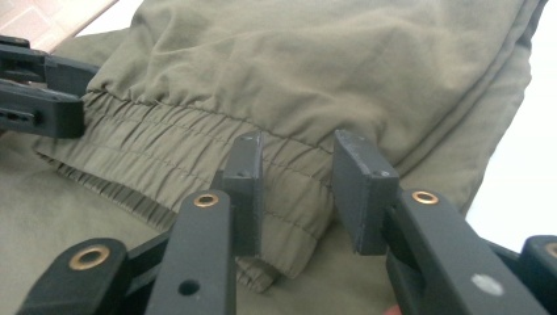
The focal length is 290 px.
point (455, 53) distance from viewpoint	4.4 inches
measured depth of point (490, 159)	4.2 inches
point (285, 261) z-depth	3.8 inches
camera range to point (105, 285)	2.0 inches
